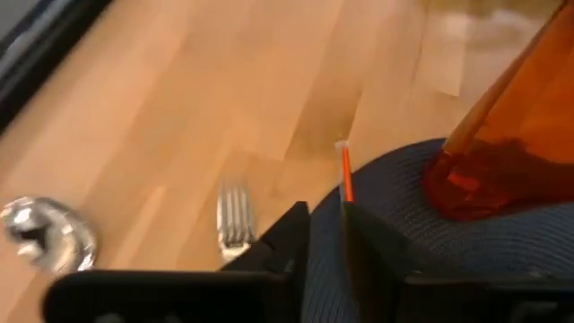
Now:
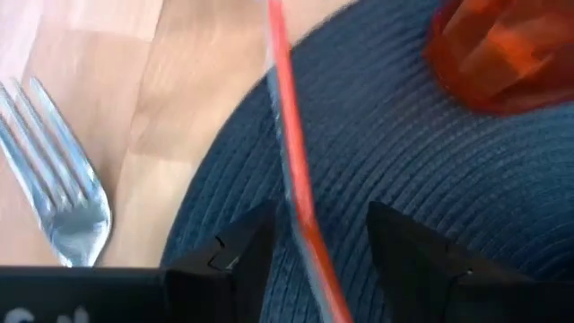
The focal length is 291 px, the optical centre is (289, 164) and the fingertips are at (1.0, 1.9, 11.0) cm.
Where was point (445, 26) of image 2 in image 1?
[430, 172]
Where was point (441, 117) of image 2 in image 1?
[428, 218]
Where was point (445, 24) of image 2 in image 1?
[430, 171]
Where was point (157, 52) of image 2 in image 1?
[284, 167]
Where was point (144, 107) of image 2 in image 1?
[275, 194]
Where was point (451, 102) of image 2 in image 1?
[433, 211]
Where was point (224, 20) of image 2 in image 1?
[318, 156]
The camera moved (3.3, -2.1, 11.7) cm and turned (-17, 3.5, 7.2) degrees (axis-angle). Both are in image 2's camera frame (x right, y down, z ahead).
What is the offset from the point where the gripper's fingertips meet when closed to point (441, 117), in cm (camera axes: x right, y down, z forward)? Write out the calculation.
In image 1: (428, 218)
Lens distortion: small
With the camera's turn undone = (428, 218) rotated by (17, -3.5, -7.2) degrees = (407, 115)
Shift in x = 407 − 441 = -34 px
Pixels from centre = 407 − 289 = 118 px
Depth = (focal length × move right − pixels from centre × move ahead) ÷ shift = (291 × 3.3 − 118 × 11.7) ÷ (-34) = (960.3 − 1380.6) ÷ (-34) = -420.3 ÷ (-34) = 12.4 cm
Right of the camera = (x − centre x) × depth ÷ focal length = (441 − 289) × 12.4 ÷ 291 = 6.5 cm
Down from the camera = (y − centre y) × depth ÷ focal length = (117 − 164) × 12.4 ÷ 291 = -2.0 cm
Offset = (right, down, depth) − fingertips = (6.5, -2.0, 12.4) − (1.0, 1.9, 11.0) = (5.5, -3.9, 1.4) cm
If I closed now, would that point be between the fingertips? no
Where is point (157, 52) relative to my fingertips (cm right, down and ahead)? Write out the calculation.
In image 1: (284, 167)
Lens distortion: small
With the camera's turn undone = (284, 167) rotated by (17, -3.5, -7.2) degrees = (260, 80)
Shift in x = 260 − 157 = 103 px
Pixels from centre = 260 − 289 = -29 px
Depth = (focal length × move right − pixels from centre × move ahead) ÷ shift = (291 × 3.3 − (-29) × 11.7) ÷ 103 = (960.3 − (-339.3)) ÷ 103 = 1299.6 ÷ 103 = 12.6 cm
Right of the camera = (x − centre x) × depth ÷ focal length = (157 − 289) × 12.6 ÷ 291 = -5.7 cm
Down from the camera = (y − centre y) × depth ÷ focal length = (52 − 164) × 12.6 ÷ 291 = -4.8 cm
Offset = (right, down, depth) − fingertips = (-5.7, -4.8, 12.6) − (1.0, 1.9, 11.0) = (-6.7, -6.7, 1.6) cm
If I closed now, would that point be between the fingertips? no
